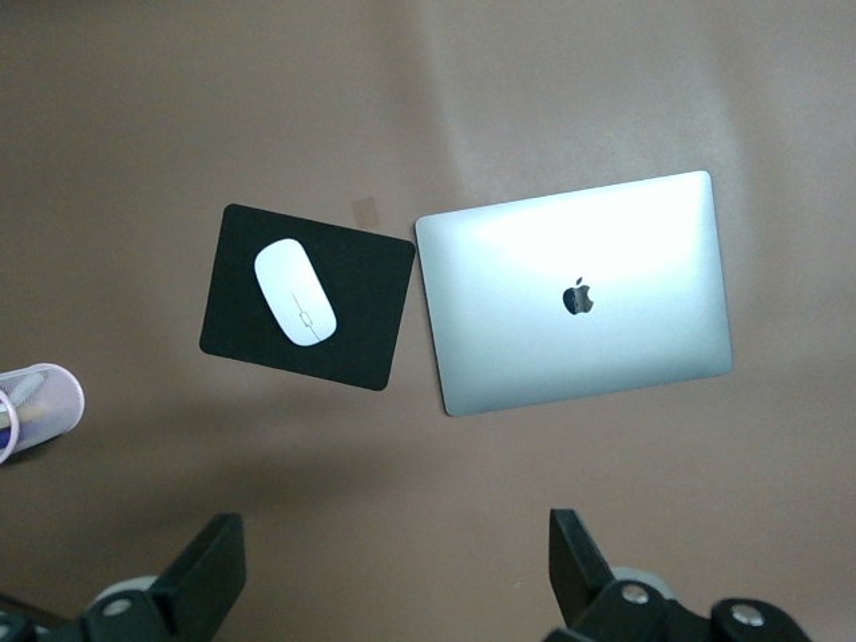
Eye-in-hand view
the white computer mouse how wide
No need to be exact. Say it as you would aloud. Six centimetres.
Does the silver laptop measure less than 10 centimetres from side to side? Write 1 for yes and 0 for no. 0
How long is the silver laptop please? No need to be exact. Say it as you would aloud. Thirty centimetres.
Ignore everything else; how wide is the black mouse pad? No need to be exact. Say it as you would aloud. Twenty centimetres.
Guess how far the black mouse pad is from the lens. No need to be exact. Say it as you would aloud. Fifty-four centimetres.
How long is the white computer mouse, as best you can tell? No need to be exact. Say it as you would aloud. Eleven centimetres.
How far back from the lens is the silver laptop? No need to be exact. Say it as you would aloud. Fifty-three centimetres.
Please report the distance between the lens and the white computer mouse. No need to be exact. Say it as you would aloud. Fifty-two centimetres.
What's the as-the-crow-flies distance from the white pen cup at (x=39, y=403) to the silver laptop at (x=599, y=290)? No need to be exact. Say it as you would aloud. Fifty-seven centimetres.
